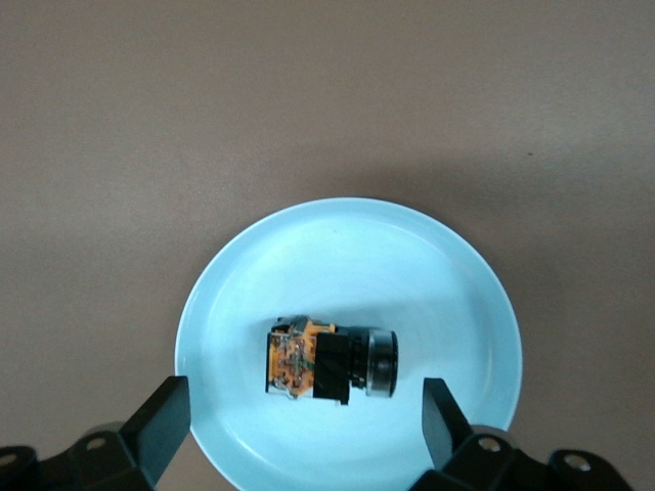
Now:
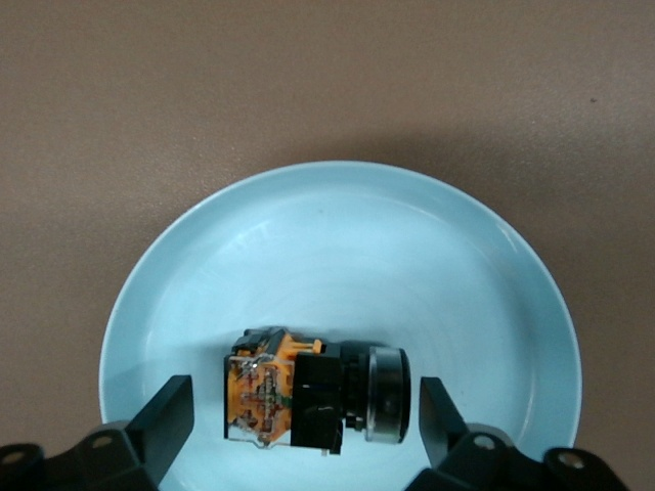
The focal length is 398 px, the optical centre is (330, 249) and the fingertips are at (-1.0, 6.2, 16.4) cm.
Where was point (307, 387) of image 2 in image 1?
[325, 356]
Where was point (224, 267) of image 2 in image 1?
[264, 271]
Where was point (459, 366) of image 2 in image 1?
[435, 345]
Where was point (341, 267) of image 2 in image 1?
[349, 271]
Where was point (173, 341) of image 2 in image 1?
[226, 324]
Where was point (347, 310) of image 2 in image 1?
[353, 302]
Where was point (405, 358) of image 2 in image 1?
[395, 337]
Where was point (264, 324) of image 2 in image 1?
[292, 313]
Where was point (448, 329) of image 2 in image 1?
[427, 318]
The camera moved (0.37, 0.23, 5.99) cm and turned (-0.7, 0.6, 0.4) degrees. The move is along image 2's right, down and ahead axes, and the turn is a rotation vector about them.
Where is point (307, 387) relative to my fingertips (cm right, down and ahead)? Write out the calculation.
In image 1: (325, 356)
Lens distortion: small
Without the rotation = (325, 356) rotated by (0.7, -0.6, -0.4) degrees = (322, 351)
Disparity in y = 351 − 387 = -36 px
Pixels from centre = 351 − 249 = 102 px
Depth = (focal length × move down − pixels from centre × move ahead) / disparity = (398 × 0.23 − 102 × 5.99) / (-36) = (91.54 − 610.98) / (-36) = -519.44 / (-36) = 14.4 cm
Right of the camera = (x − centre x) × depth / focal length = (307 − 330) × 14.4 / 398 = -0.8 cm
Down from the camera = (y − centre y) × depth / focal length = (387 − 249) × 14.4 / 398 = 5.0 cm
From the fingertips = (right, down, depth) − fingertips = (-0.8, 5.0, 14.4) − (-1.0, 6.2, 16.4) = (0.2, -1.2, -2.0) cm
Between the fingers? maybe
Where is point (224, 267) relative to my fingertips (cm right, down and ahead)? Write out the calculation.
In image 1: (264, 271)
Lens distortion: small
Without the rotation = (264, 271) rotated by (0.7, -0.6, -0.4) degrees = (260, 267)
Disparity in x = 260 − 224 = 36 px
Pixels from centre = 260 − 330 = -70 px
Depth = (focal length × move right − pixels from centre × move ahead) / disparity = (398 × 0.37 − (-70) × 5.99) / 36 = (147.26 − (-419.3)) / 36 = 566.56 / 36 = 15.7 cm
Right of the camera = (x − centre x) × depth / focal length = (224 − 330) × 15.7 / 398 = -4.2 cm
Down from the camera = (y − centre y) × depth / focal length = (267 − 249) × 15.7 / 398 = 0.7 cm
From the fingertips = (right, down, depth) − fingertips = (-4.2, 0.7, 15.7) − (-1.0, 6.2, 16.4) = (-3.2, -5.5, -0.7) cm
Between the fingers? no
